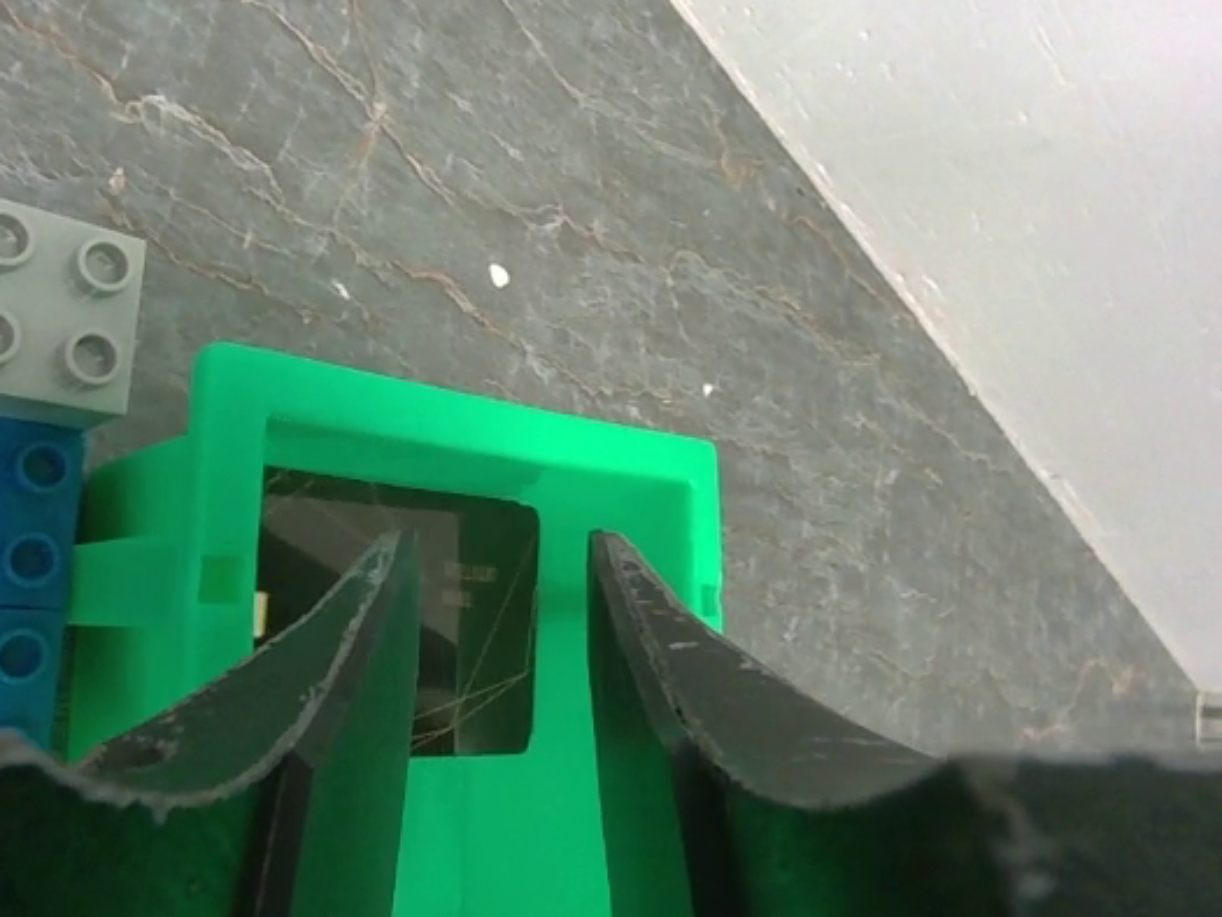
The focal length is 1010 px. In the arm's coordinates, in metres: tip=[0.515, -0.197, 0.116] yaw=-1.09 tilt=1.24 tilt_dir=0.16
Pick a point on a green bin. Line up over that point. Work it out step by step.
Green bin: at (445, 399)
Going straight down, the gripper lands at: (287, 588)
Offset right in the picture ~ 0.006 m
Offset up in the picture ~ 0.031 m
Picture right, in the arm's axes = (cos(yaw), sin(yaw)) = (cos(-1.09), sin(-1.09)) = (0.462, -0.887)
Picture up, in the arm's axes = (-sin(yaw), cos(yaw)) = (0.887, 0.462)
Move = offset right * picture right + offset up * picture up = 0.006 * (0.462, -0.887) + 0.031 * (0.887, 0.462) = (0.030, 0.009) m
Target = tip + move = (0.515, -0.197) + (0.030, 0.009) = (0.545, -0.188) m
Distance to move = sqrt(0.030**2 + 0.009**2) = 0.031 m
Lined up before moving (within 0.02 m)? 0.031 >= 0.02, so no
